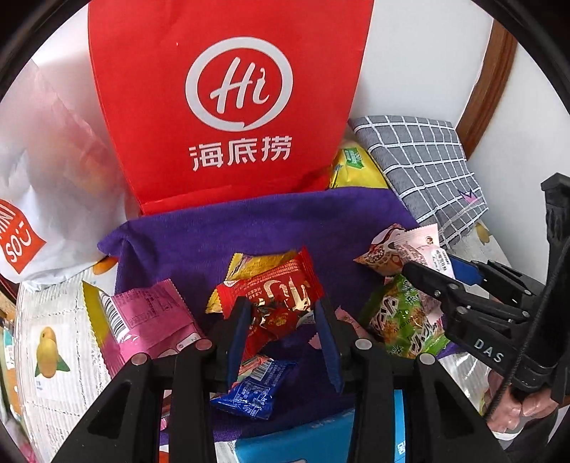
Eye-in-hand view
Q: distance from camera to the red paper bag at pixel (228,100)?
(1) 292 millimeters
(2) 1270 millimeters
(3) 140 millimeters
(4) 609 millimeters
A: (3) 140 millimeters
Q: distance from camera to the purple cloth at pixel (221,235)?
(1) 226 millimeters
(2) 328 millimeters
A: (1) 226 millimeters
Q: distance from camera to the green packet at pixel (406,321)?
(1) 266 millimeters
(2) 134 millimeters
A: (2) 134 millimeters
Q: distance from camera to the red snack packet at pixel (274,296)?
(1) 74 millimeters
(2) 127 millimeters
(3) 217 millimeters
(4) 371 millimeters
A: (2) 127 millimeters
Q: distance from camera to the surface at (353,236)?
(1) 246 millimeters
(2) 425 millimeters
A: (1) 246 millimeters
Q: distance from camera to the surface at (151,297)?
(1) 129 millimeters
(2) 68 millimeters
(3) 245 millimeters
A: (1) 129 millimeters
